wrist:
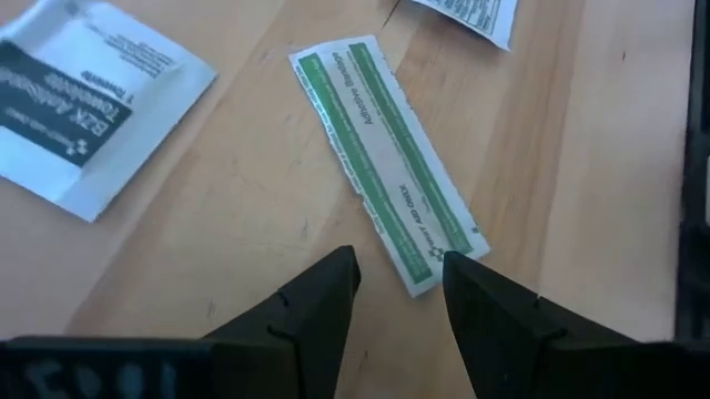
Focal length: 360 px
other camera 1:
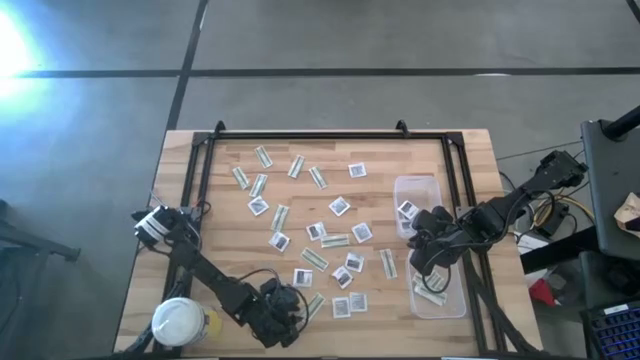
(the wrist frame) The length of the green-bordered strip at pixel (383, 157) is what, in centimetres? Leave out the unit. 6.9
